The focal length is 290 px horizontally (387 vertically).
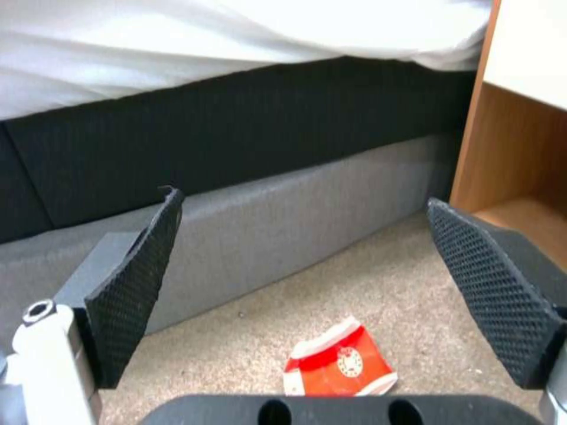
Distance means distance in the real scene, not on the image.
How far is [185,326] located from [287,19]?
41.6 cm

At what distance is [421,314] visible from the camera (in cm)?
49.3

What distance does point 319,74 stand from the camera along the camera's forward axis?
417 millimetres

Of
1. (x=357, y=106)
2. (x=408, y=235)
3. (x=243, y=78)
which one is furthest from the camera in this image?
(x=408, y=235)

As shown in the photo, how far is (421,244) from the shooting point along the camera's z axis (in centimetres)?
60.6

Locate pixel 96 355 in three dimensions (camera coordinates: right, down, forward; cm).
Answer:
(-4.6, 2.6, 7.0)

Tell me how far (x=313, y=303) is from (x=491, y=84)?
395mm

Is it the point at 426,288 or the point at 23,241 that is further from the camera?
the point at 426,288

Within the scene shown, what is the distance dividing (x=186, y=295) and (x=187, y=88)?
0.864ft

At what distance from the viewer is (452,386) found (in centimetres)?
40.7

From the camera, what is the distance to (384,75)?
17.98 inches

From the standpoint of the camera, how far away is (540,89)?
361 mm

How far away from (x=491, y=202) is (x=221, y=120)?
20.88 inches

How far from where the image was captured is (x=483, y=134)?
1.584 ft

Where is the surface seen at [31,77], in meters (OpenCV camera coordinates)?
(-0.274, -0.111, 0.310)

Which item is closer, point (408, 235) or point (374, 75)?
point (374, 75)

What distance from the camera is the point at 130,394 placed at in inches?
17.28

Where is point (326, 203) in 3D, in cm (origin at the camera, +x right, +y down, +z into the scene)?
(8.0, -1.3, 52.8)

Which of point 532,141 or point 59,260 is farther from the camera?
point 532,141

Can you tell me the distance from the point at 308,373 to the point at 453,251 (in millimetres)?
363

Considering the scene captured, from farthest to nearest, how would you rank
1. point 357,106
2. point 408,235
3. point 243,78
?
point 408,235, point 357,106, point 243,78

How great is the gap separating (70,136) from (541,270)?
455mm

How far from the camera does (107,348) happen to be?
73 millimetres
